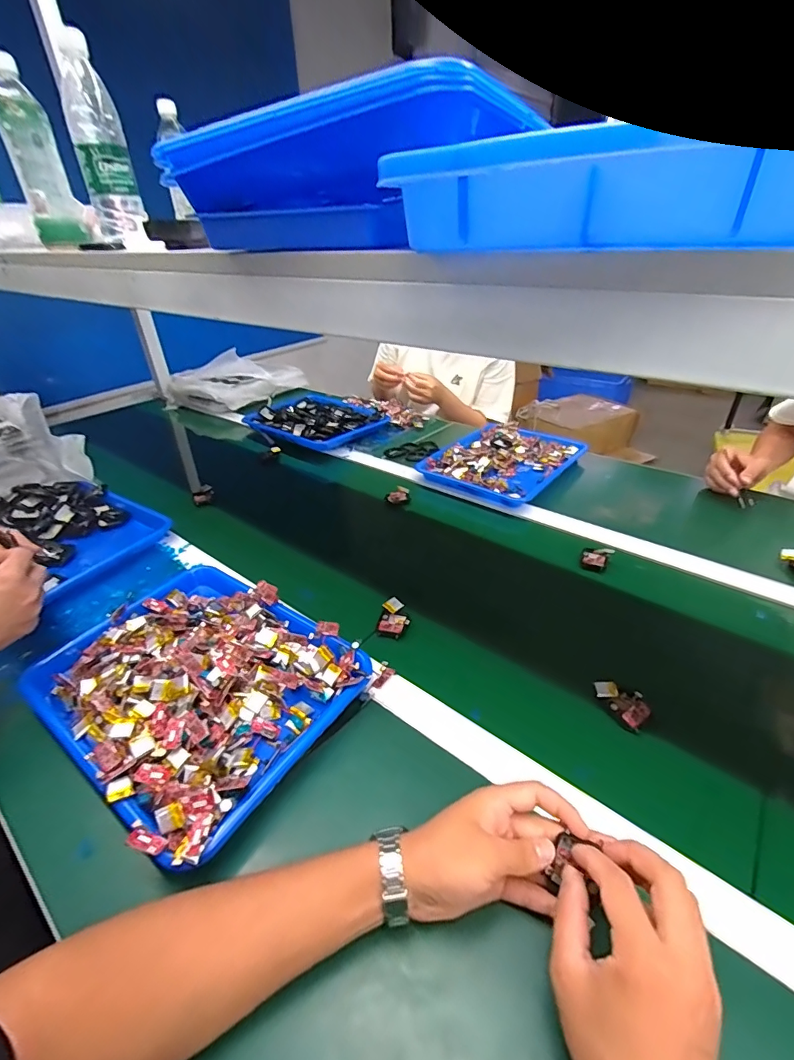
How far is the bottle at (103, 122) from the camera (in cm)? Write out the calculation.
Edges: (64, 26), (127, 246)
Physical size ≈ 30.8 cm
Size in pixels = sqrt((127 - 64)^2 + (246 - 26)^2) = 229 px
Focal length ≈ 460 px
Depth = focal length * physical size / size in pixels = 460 * 30.8 / 229 = 61.9 cm
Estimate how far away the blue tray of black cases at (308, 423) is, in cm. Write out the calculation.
Edges: (243, 419), (390, 423)
Physical size ≈ 37.2 cm
Size in pixels = sqrt((390 - 243)^2 + (423 - 419)^2) = 147 px
Depth = focal length * physical size / size in pixels = 460 * 37.2 / 147 = 116.4 cm
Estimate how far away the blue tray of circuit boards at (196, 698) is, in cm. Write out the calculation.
Edges: (127, 840), (336, 631)
Physical size ≈ 32.7 cm
Size in pixels = sqrt((336 - 127)^2 + (840 - 631)^2) = 296 px
Depth = focal length * physical size / size in pixels = 460 * 32.7 / 296 = 50.8 cm
